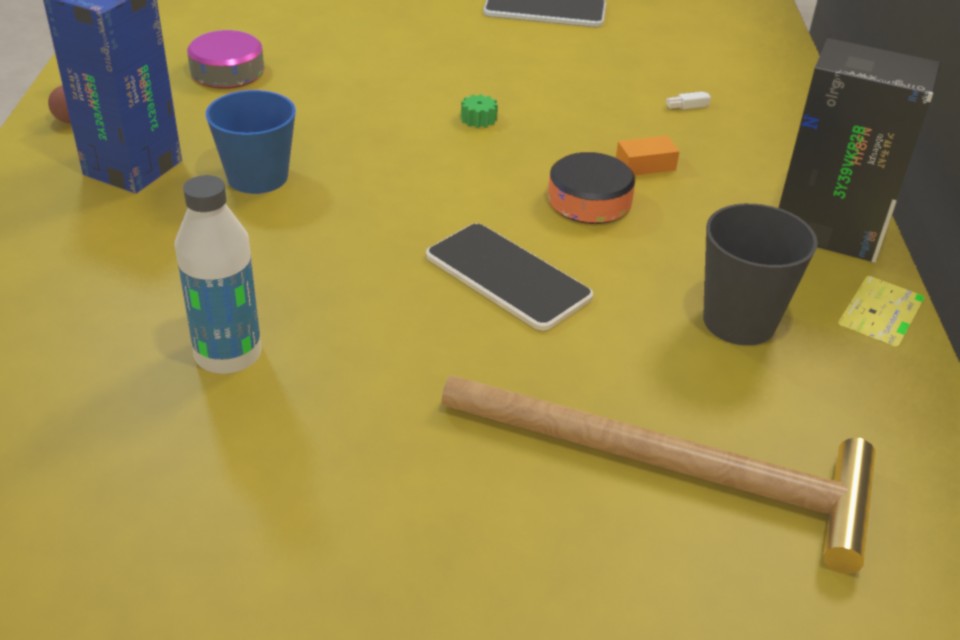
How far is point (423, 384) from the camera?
34.92 inches

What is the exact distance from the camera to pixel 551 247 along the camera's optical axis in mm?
1038

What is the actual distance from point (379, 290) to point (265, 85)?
40.2 centimetres

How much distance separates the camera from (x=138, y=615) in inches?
27.95

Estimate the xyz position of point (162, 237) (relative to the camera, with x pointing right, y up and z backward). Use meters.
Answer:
(-0.298, 0.077, -1.025)

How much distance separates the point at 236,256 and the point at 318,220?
0.239 meters

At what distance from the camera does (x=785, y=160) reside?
1177 millimetres

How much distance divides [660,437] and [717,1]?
2.854ft

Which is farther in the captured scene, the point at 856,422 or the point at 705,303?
the point at 705,303

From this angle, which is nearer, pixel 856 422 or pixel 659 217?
pixel 856 422

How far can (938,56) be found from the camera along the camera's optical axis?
1161 millimetres

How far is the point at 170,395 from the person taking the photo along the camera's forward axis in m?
0.866

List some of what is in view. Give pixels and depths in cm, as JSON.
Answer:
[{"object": "gear", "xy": [479, 111], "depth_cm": 118.9}, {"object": "bottle", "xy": [217, 280], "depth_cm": 82.7}]

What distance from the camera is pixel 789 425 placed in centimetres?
86.8

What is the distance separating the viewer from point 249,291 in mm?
856

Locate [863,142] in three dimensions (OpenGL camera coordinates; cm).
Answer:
(34.2, 15.8, -97.4)

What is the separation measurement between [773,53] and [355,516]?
887 millimetres

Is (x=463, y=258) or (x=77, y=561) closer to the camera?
(x=77, y=561)
